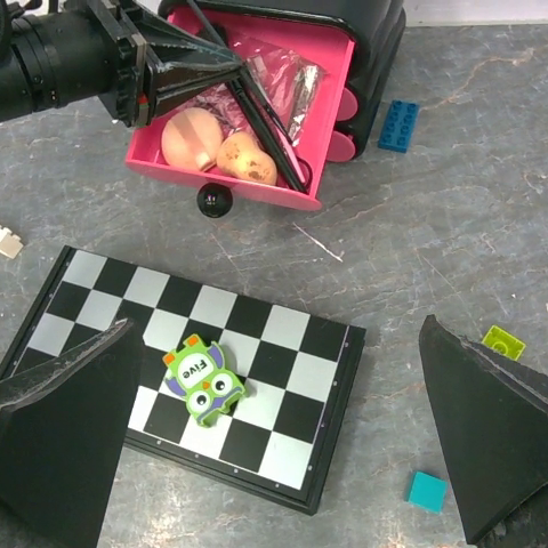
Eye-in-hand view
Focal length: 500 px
[request] So is the pink tray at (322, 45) left of the fingers, or right of them?
[reply] I'm going with right.
[request] Is the gripper going to be short of the chequered board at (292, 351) even after moving 60 millimetres in the direction it points?
[reply] yes
